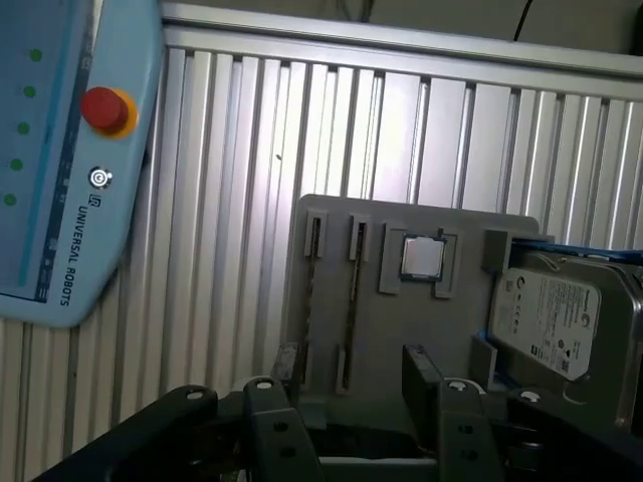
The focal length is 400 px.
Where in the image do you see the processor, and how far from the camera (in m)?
(422, 258), 0.324 m

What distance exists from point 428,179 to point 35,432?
16.09 inches

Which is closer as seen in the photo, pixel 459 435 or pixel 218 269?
pixel 459 435

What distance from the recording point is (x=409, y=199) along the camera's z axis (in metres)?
0.34

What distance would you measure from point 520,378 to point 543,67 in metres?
0.26

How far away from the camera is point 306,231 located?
1.024 feet

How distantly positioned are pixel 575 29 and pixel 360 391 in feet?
1.19

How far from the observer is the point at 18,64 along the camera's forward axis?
0.29m

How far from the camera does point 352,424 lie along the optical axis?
0.34 m

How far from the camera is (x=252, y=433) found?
0.281 ft

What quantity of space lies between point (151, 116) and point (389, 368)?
0.959 feet

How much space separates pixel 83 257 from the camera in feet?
0.99

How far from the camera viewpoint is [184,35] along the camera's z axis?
0.32 m

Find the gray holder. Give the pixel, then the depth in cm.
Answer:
[387, 331], 33.9 cm

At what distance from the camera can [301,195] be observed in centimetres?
33.7

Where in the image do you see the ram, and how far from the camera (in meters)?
(351, 300), 0.334 meters

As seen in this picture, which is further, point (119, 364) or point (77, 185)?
point (119, 364)

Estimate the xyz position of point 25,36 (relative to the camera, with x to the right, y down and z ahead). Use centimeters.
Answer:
(-22.1, -15.6, 29.3)

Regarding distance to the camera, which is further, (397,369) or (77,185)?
(397,369)

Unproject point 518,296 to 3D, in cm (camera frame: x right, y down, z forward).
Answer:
(14.7, 3.8, 29.5)
